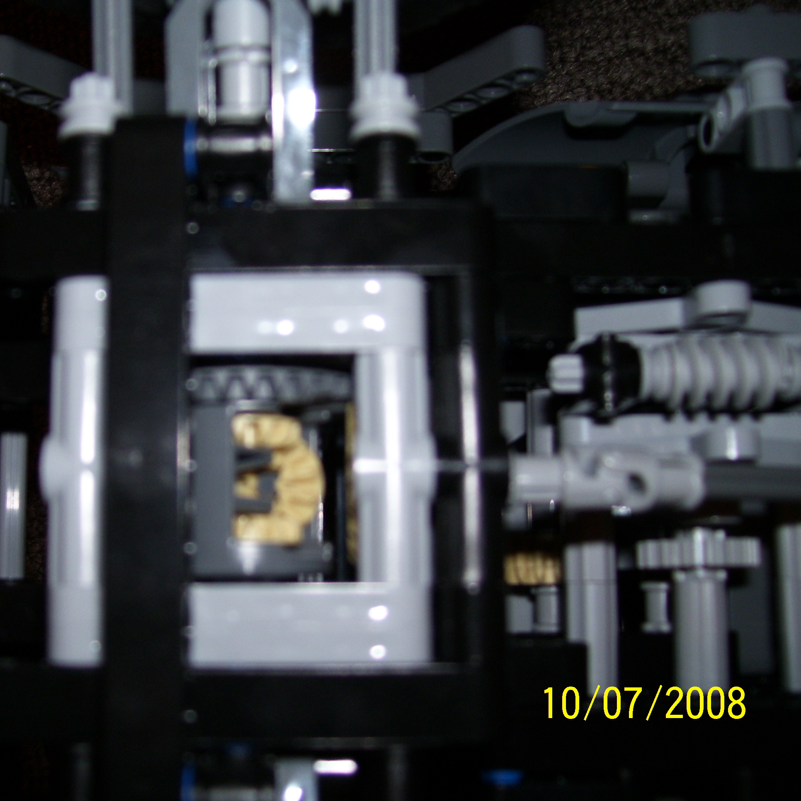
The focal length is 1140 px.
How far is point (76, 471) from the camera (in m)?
0.116
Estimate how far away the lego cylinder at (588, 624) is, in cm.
16.7
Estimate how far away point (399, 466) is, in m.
0.116
